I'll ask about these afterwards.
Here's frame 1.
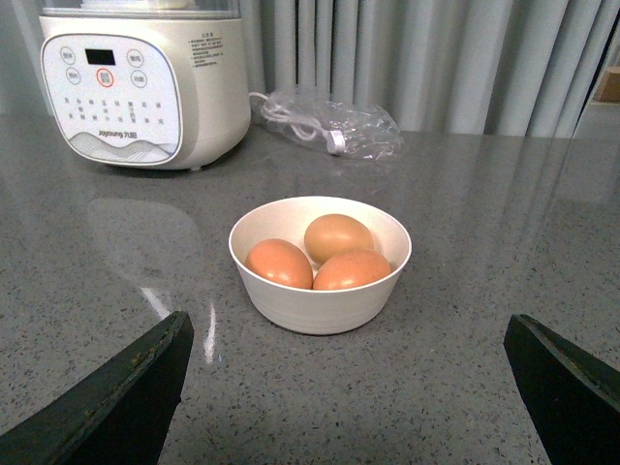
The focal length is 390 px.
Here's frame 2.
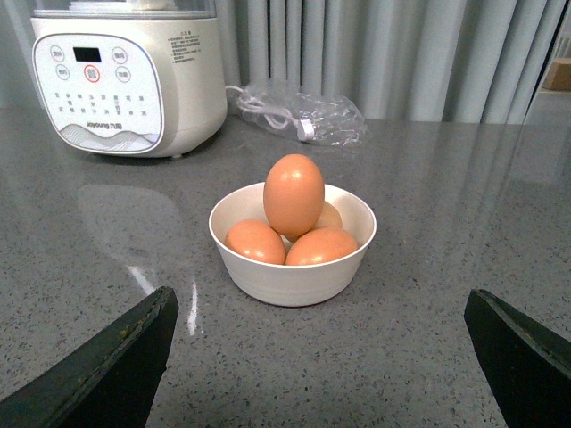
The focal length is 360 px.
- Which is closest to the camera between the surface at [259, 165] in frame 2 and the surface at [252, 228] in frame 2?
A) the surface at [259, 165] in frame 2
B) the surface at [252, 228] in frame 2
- B
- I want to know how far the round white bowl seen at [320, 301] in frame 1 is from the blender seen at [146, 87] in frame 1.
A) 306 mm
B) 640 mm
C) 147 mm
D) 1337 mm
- A
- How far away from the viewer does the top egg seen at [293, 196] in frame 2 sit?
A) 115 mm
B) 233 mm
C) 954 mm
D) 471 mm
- B
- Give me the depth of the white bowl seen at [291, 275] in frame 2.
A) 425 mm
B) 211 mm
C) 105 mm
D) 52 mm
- B
